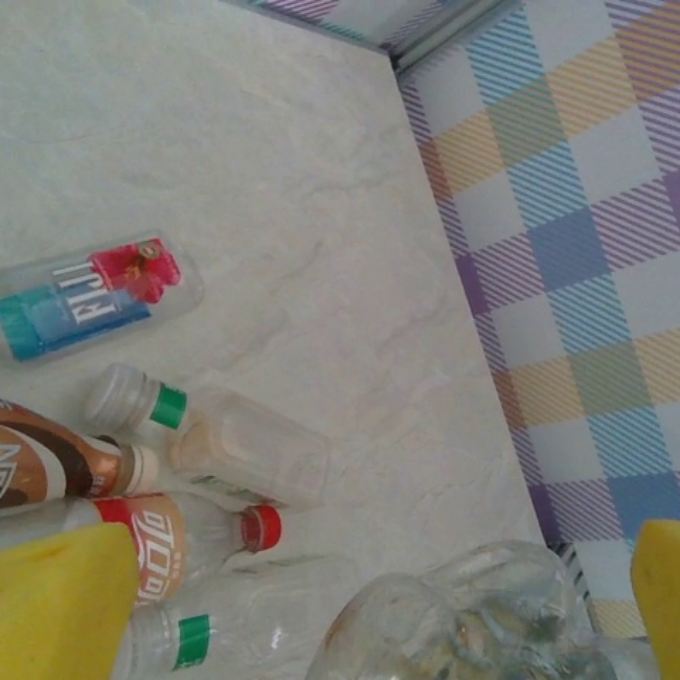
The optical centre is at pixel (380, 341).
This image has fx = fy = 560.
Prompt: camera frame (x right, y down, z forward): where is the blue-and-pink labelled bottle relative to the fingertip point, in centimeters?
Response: (-17.7, -5.5, 20.4)

